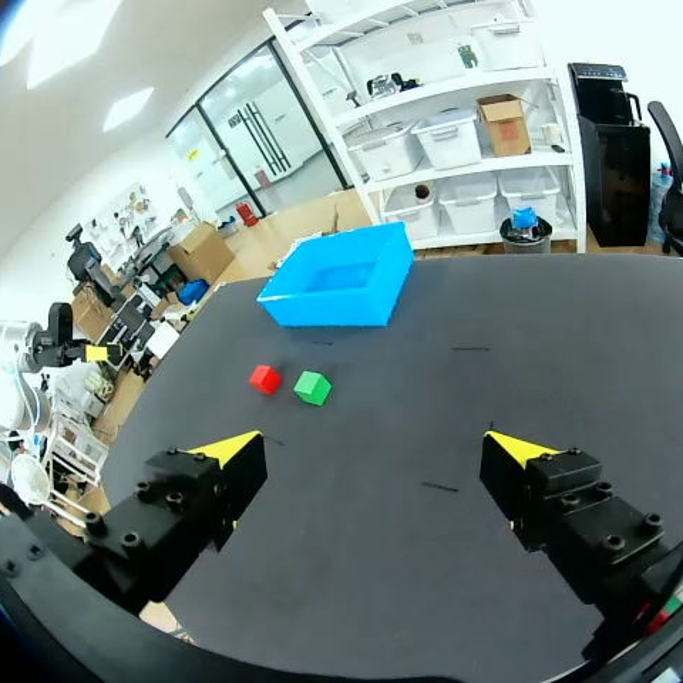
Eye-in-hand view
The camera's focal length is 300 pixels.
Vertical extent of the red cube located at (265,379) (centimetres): 3
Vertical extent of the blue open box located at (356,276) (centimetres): 7
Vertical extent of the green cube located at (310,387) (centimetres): 3
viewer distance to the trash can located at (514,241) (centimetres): 126
